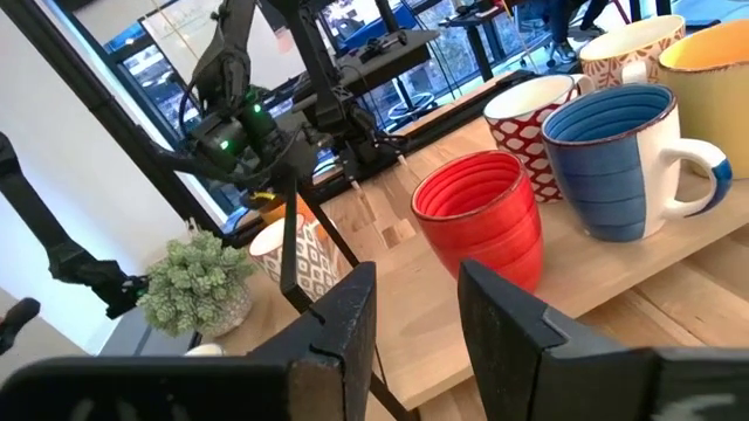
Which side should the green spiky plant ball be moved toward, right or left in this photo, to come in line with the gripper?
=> right
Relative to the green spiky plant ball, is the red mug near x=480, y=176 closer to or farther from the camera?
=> closer
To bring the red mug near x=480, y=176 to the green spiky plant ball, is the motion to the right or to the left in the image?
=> left
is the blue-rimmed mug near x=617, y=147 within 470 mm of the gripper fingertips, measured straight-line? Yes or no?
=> yes
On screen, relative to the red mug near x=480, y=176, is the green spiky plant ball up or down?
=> down
